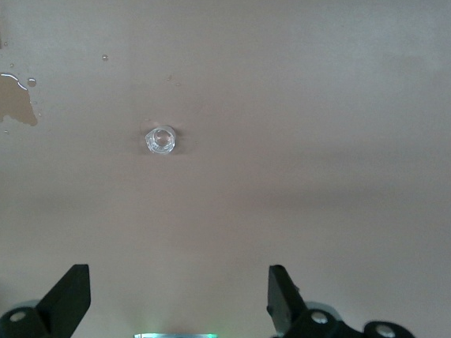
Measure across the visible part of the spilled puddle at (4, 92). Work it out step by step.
Real span ≈ 9.2 cm
Edges: (0, 121), (7, 73)
Span in the image = sqrt((7 - 0)^2 + (121 - 73)^2) = 49 px
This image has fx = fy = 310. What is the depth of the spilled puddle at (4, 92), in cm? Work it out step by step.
Distance = focal length * real span / span in the image = 310 * 9.2 / 49 = 58.2 cm
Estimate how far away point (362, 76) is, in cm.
56.9
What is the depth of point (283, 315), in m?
0.122
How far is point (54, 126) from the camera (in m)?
0.589
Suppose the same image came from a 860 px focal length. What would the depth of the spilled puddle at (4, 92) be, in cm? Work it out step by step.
Distance = focal length * real span / span in the image = 860 * 9.2 / 49 = 161.5 cm
